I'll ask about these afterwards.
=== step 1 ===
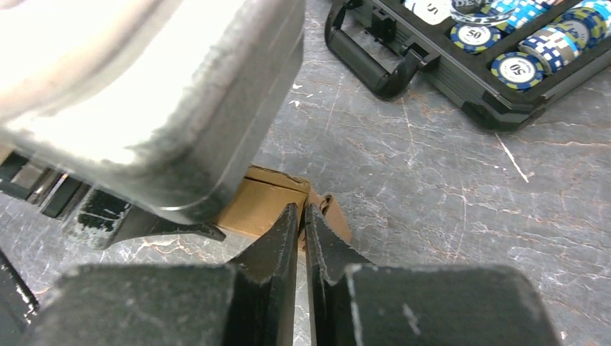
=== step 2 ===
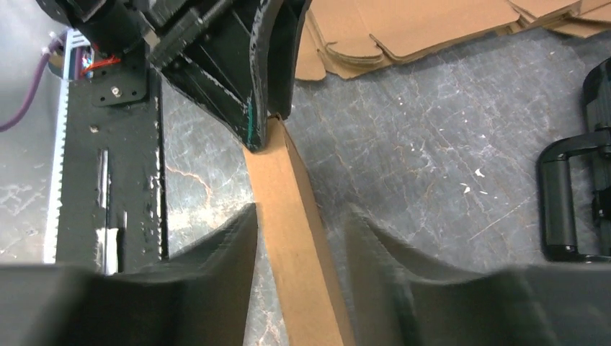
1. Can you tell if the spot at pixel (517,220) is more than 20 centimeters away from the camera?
Yes.
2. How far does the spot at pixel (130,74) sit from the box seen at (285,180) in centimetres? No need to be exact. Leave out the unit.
31
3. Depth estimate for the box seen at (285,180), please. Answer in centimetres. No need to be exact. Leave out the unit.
21
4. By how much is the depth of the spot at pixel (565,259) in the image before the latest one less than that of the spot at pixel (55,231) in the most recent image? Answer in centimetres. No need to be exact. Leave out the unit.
9
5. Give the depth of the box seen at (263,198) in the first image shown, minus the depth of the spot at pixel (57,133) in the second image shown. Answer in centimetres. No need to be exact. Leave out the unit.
-22
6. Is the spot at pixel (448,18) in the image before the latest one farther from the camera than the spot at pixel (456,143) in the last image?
No.
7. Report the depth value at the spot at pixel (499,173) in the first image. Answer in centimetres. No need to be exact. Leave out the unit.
28
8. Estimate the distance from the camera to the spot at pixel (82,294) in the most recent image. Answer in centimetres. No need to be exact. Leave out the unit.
4
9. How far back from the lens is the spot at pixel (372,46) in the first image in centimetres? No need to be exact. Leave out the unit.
38
